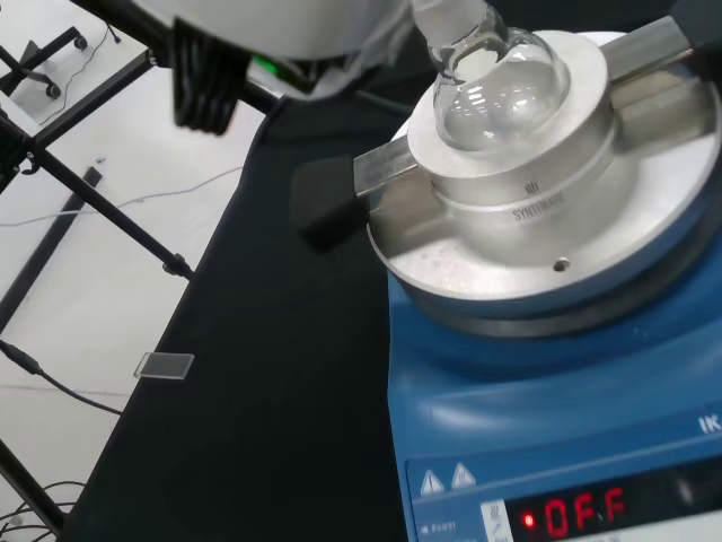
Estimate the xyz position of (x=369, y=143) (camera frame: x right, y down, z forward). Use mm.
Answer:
(4, -91, 491)

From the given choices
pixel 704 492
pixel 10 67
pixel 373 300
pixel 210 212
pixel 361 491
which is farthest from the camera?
pixel 10 67

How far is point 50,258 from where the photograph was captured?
2.503m

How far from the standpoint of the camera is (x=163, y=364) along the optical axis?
0.448 m

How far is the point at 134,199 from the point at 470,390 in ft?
7.820

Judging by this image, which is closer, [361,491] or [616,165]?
[616,165]

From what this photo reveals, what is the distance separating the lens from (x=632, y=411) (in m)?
0.238

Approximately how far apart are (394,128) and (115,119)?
275.4cm

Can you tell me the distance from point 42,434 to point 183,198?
2.859 ft

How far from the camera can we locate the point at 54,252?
2.478 metres

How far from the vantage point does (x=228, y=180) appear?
227.3 cm

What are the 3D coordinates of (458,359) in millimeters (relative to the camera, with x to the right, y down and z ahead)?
(38, 36, 279)

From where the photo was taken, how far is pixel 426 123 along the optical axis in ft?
0.865

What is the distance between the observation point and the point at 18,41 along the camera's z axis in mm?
3569

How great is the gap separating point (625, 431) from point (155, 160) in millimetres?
2542

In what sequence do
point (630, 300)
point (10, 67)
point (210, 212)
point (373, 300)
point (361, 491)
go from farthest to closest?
point (10, 67) → point (210, 212) → point (373, 300) → point (361, 491) → point (630, 300)

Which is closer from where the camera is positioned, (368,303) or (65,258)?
(368,303)

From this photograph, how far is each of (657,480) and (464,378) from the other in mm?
77

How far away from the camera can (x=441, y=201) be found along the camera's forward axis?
10.61 inches

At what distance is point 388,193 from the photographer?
286 millimetres

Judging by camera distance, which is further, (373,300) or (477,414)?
(373,300)

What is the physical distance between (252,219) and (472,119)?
292 mm

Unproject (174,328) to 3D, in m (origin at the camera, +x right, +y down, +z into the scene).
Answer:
(-0.129, 0.038, 0.469)
